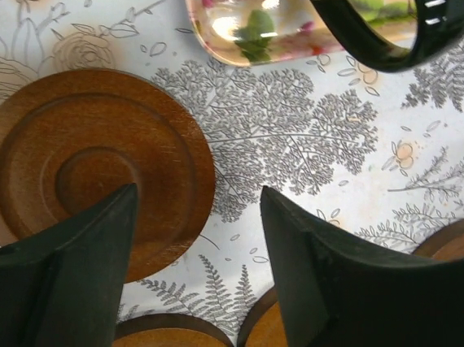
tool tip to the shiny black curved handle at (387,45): 9.5 centimeters.
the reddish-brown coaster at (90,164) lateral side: Left.
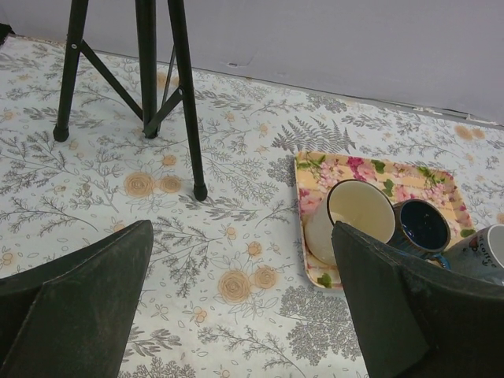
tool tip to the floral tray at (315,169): 36.0 centimeters.
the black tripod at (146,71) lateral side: Left.
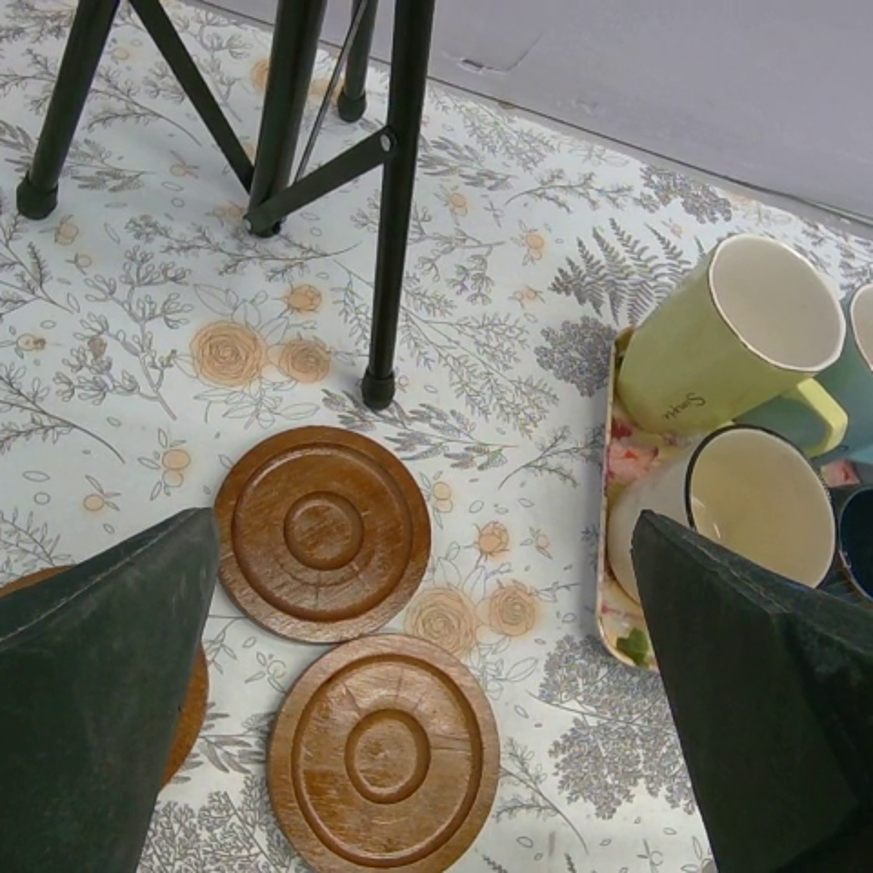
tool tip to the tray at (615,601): 27.9 centimeters.
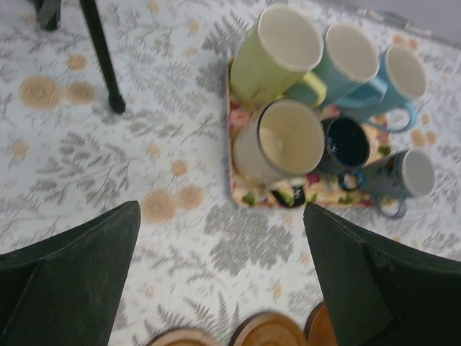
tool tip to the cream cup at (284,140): 26.1 centimeters.
